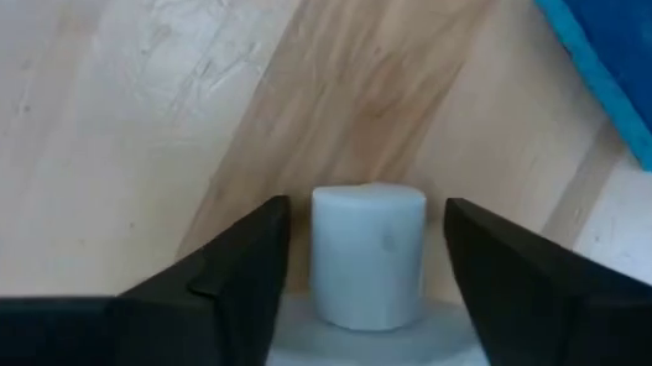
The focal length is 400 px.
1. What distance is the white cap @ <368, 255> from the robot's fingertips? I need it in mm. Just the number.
21
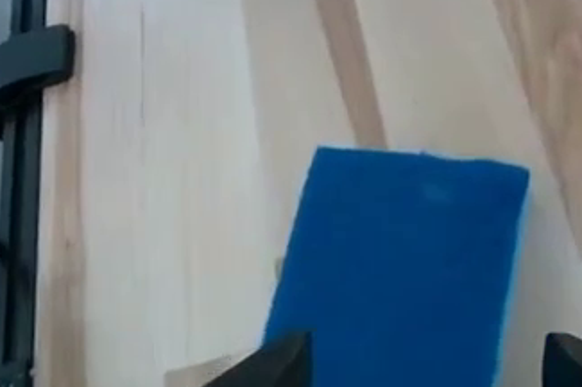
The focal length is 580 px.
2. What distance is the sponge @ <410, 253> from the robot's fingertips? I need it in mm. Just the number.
50
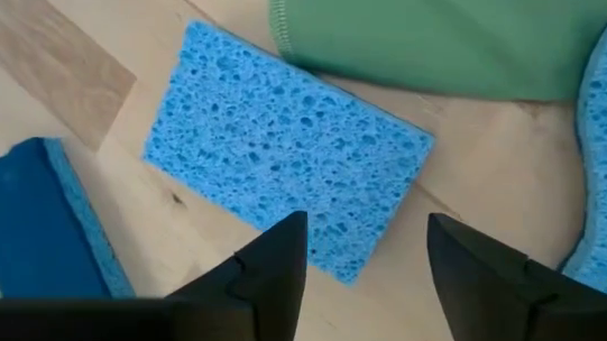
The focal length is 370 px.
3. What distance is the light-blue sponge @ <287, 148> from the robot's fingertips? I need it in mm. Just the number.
46
